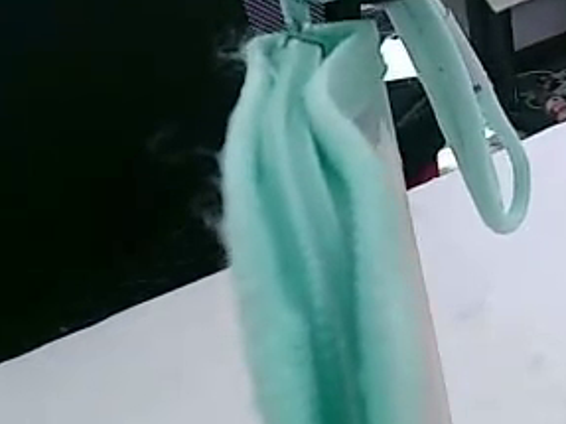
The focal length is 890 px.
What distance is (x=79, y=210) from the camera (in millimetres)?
798

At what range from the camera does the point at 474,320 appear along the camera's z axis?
42.4 cm

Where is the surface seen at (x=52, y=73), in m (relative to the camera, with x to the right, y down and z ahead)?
(-0.174, -0.104, 0.731)

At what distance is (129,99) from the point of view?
0.767 meters

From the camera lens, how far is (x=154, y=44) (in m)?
0.756

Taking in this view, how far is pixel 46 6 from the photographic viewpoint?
2.321 feet

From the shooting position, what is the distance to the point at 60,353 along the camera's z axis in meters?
0.497

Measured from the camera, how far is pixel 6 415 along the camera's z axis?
463 mm

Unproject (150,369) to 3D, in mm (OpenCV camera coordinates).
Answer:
(-67, 81, 463)

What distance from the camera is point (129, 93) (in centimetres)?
76.5

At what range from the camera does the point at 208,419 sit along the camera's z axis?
1.367ft

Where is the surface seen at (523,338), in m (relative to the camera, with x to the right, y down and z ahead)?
(0.112, 0.058, 0.403)
